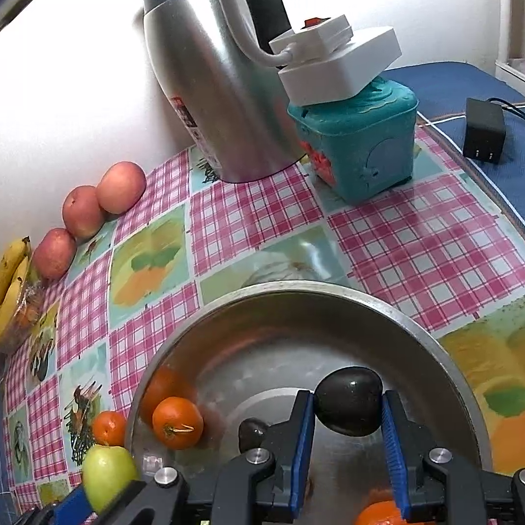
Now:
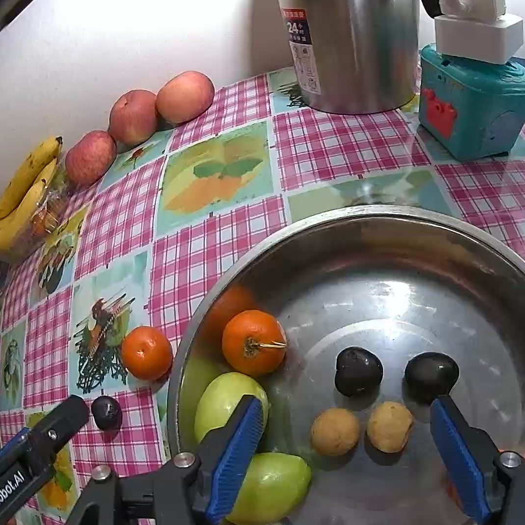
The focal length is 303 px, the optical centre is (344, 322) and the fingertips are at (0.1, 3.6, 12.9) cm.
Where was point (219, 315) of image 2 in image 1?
[150, 402]
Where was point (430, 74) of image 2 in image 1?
[298, 128]
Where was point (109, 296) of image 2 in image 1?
[84, 383]
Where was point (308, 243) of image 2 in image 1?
[210, 328]
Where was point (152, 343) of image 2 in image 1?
[112, 424]
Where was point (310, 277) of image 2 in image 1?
[220, 355]
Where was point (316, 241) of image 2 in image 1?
[216, 324]
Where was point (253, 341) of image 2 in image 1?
[169, 427]
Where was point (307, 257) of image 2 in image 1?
[215, 338]
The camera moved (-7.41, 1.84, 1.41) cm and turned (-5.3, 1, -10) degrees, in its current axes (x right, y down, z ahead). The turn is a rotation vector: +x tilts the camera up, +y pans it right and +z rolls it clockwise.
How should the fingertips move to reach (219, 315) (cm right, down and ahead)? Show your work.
Same point in image 1: (150, 402)
Lens distortion: too large to triangulate
Depth by eye: about 16.3 cm
Right of the camera: about -7.1 cm
Down from the camera: about -0.4 cm
Offset = (right, down, depth) - fingertips = (-7.1, -0.4, 16.3) - (0.1, 3.6, 12.9) = (-7.2, -4.0, 3.4) cm
Between the fingers? no
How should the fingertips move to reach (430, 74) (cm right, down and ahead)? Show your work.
Same point in image 1: (298, 128)
Lens distortion: too large to triangulate
Depth by eye: about 16.2 cm
Right of the camera: about 6.4 cm
Down from the camera: about -18.5 cm
Offset = (right, down, depth) - fingertips = (6.4, -18.5, 16.2) - (0.1, 3.6, 12.9) = (6.3, -22.1, 3.3) cm
Between the fingers? no
